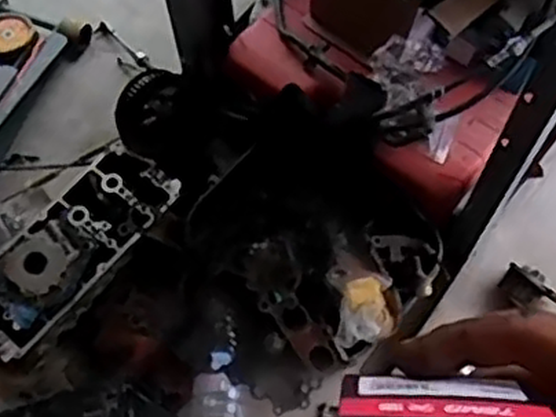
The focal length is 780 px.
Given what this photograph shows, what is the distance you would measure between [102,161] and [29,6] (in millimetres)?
504

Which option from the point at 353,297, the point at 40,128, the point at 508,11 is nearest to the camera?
the point at 353,297

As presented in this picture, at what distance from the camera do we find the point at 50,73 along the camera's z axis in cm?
158.9

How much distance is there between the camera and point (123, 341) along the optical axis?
132.7 centimetres

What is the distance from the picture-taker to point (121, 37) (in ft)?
5.398

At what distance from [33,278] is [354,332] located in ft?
1.725

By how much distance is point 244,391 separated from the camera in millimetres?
1253

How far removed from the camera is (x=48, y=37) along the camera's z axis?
1.595m

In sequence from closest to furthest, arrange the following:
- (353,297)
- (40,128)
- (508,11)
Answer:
(353,297), (508,11), (40,128)

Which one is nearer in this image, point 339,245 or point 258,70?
point 339,245

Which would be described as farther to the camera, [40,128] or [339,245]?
[40,128]

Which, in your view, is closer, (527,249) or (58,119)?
(527,249)

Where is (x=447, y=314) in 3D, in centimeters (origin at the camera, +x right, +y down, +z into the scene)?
(30.3, 19.0, 141.1)

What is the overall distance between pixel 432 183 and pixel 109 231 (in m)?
0.552

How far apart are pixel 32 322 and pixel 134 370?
0.187 metres

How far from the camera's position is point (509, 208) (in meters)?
1.452

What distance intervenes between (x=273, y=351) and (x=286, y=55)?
1.738 ft

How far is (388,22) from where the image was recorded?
1372 mm

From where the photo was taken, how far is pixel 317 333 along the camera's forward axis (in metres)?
1.198

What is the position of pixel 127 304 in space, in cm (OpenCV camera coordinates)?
(-25.7, 16.4, 132.1)

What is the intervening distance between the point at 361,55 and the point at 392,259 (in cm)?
37.0

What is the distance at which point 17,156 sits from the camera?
1.493 metres

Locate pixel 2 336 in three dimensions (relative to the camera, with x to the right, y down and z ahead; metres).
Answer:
(-0.446, 0.207, 1.242)
